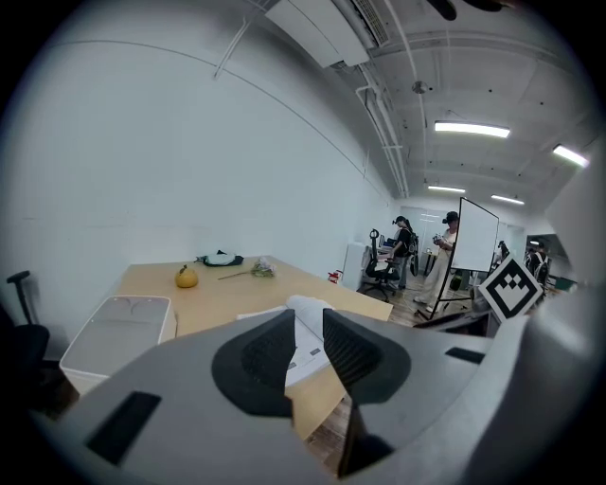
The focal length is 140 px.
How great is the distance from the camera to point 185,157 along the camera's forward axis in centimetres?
62.3

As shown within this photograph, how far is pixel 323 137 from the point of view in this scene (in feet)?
4.941

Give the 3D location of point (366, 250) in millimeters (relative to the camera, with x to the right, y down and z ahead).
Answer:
(1116, 171, 2506)

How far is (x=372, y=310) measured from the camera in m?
0.558

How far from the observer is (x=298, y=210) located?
1.428m

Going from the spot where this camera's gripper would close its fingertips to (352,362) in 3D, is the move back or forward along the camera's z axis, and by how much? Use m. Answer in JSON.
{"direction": "back", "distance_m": 0.040}

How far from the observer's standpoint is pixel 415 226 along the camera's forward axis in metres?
4.546

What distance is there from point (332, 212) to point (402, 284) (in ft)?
7.754

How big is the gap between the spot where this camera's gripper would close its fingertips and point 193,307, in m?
0.510

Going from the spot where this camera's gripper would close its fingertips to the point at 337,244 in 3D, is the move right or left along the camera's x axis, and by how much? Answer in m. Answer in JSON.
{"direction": "right", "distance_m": 0.477}

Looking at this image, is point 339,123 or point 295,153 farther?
point 339,123

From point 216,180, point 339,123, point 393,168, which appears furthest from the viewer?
point 393,168

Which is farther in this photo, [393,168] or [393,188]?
[393,188]

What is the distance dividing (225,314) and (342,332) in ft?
1.521

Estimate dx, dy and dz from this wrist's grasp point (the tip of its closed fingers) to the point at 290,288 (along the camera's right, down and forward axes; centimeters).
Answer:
(-8.7, 17.9, 56.9)

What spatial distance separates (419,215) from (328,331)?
608.5 cm

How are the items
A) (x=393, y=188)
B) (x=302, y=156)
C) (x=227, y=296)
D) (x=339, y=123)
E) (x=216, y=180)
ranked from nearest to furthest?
(x=227, y=296), (x=216, y=180), (x=302, y=156), (x=339, y=123), (x=393, y=188)

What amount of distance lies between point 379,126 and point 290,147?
1755 mm

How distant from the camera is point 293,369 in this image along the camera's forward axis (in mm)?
247

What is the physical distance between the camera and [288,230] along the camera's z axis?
1.373 metres

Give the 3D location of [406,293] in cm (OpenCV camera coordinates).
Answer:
(207.6, 107.6, 250.4)

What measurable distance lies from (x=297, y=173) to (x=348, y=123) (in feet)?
5.186

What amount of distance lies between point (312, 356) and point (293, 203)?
4.109 ft

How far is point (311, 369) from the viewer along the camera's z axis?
0.252 meters

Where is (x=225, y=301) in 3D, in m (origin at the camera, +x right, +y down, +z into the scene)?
(-0.302, 0.227, 0.471)

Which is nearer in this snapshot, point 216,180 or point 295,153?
point 216,180

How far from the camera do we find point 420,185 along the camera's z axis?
4285mm
